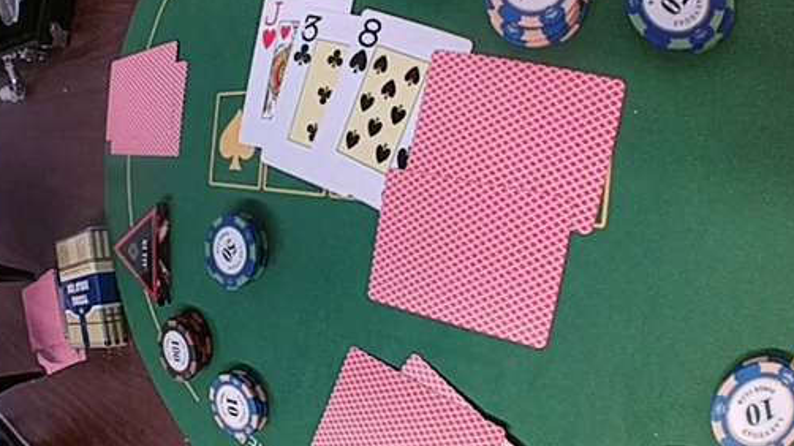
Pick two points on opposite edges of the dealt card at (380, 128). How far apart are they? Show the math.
True span ≈ 8.8 cm
Opposite edges: (356, 197), (419, 23)
Span in pixels = √((419 − 356)² + (197 − 23)²) = 185 px
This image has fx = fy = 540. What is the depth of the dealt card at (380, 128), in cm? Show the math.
Depth = focal length × true span / span in pixels = 540 × 8.8 / 185 = 25.7 cm
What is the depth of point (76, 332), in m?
0.387
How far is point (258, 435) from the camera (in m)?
0.299
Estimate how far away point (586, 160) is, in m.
0.200
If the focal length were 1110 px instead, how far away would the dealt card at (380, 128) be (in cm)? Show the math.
Depth = focal length × true span / span in pixels = 1110 × 8.8 / 185 = 52.8 cm
